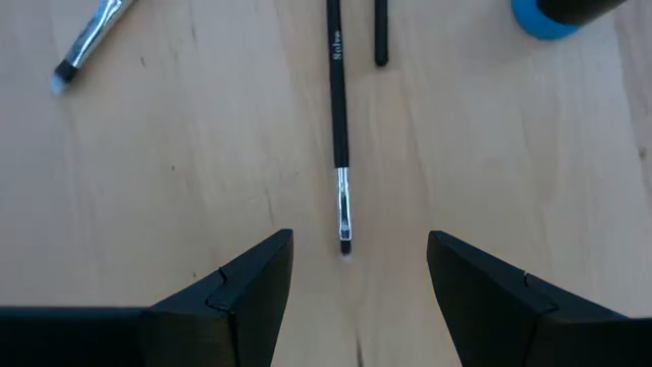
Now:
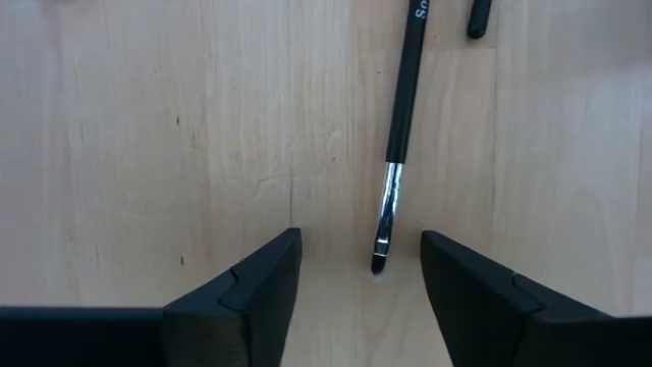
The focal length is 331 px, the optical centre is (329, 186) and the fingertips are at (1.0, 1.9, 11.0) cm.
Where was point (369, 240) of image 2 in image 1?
[335, 230]
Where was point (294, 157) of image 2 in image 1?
[267, 178]
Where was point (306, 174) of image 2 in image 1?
[278, 189]
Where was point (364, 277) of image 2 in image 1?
[337, 259]
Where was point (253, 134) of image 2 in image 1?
[232, 168]
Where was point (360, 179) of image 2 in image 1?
[319, 186]
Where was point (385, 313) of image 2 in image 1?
[360, 285]
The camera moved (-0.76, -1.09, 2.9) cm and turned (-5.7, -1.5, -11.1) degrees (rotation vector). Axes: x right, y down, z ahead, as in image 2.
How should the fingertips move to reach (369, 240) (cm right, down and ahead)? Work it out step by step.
Match in image 1: (335, 230)
Lens distortion: small
With the camera's turn undone = (335, 230) rotated by (5.7, 1.5, 11.1) degrees = (338, 198)
Parallax in y = 198 - 240 = -42 px
Pixels from centre = 198 - 186 = 12 px
Depth = (focal length * move down - pixels from centre * move ahead) / parallax = (331 * (-1.09) - 12 * 2.9) / (-42) = (-360.79 - 34.8) / (-42) = -395.59 / (-42) = 9.4 cm
Right of the camera = (x - centre x) * depth / focal length = (369 - 329) * 9.4 / 331 = 1.1 cm
Down from the camera = (y - centre y) * depth / focal length = (240 - 186) * 9.4 / 331 = 1.5 cm
Offset = (right, down, depth) - fingertips = (1.1, 1.5, 9.4) - (1.0, 1.9, 11.0) = (0.1, -0.4, -1.6) cm
Between the fingers? yes
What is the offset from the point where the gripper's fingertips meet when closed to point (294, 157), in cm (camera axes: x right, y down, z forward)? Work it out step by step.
Match in image 1: (267, 178)
Lens distortion: small
With the camera's turn undone = (267, 178) rotated by (5.7, 1.5, 11.1) degrees = (281, 134)
Parallax in y = 134 - 157 = -23 px
Pixels from centre = 134 - 186 = -52 px
Depth = (focal length * move down - pixels from centre * move ahead) / parallax = (331 * (-1.09) - (-52) * 2.9) / (-23) = (-360.79 - (-150.8)) / (-23) = -209.99 / (-23) = 9.1 cm
Right of the camera = (x - centre x) * depth / focal length = (294 - 329) * 9.1 / 331 = -1.0 cm
Down from the camera = (y - centre y) * depth / focal length = (157 - 186) * 9.1 / 331 = -0.8 cm
Offset = (right, down, depth) - fingertips = (-1.0, -0.8, 9.1) - (1.0, 1.9, 11.0) = (-2.0, -2.7, -1.9) cm
Between the fingers? no
